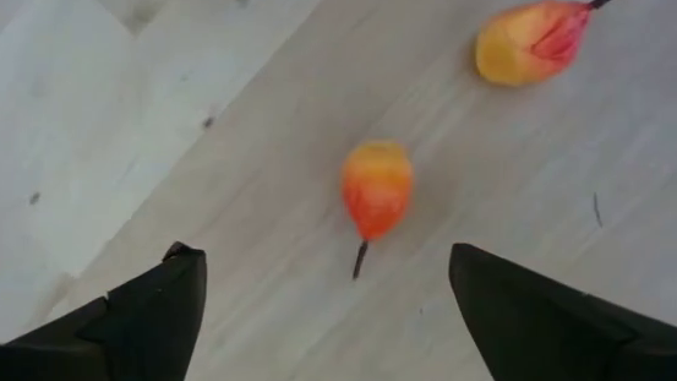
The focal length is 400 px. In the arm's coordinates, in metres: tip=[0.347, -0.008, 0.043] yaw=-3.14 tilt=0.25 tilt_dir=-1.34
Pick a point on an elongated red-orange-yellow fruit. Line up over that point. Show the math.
Elongated red-orange-yellow fruit: pixel (378, 168)
Going straight down, the gripper lands at: (324, 224)
Error right in the image: about 0.017 m
Error up in the image: about 0.023 m
Image right, in the arm's axes = (cos(yaw), sin(yaw)) = (cos(-3.14), sin(-3.14)) = (-1.000, -0.002)
Image up, in the arm's axes = (-sin(yaw), cos(yaw)) = (0.002, -1.000)
Move = error right * image right + error up * image up = 0.017 * (-1.000, -0.002) + 0.023 * (0.002, -1.000) = (-0.017, -0.023) m
Goal = tip + move = (0.347, -0.008) + (-0.017, -0.023) = (0.330, -0.031) m
Distance to move = sqrt((-0.017)^2 + (-0.023)^2) = 0.029 m
Lined up to begin with (within 0.02 m)? 0.029 >= 0.02, so no
